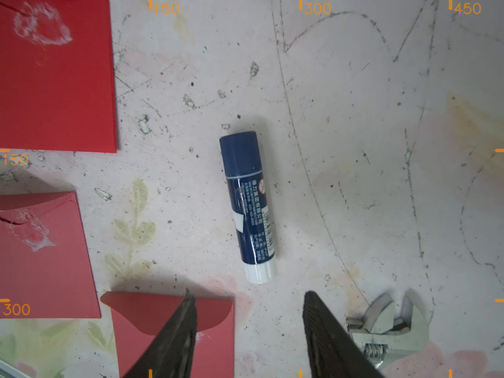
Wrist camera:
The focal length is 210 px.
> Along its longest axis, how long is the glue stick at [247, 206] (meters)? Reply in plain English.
The longest measurement of the glue stick at [247, 206] is around 0.097m.
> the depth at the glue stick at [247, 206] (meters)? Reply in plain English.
The distance between the lens and the glue stick at [247, 206] is 0.139m.
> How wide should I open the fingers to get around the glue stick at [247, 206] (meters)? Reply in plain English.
Side to side, the width of the glue stick at [247, 206] is about 0.024m.
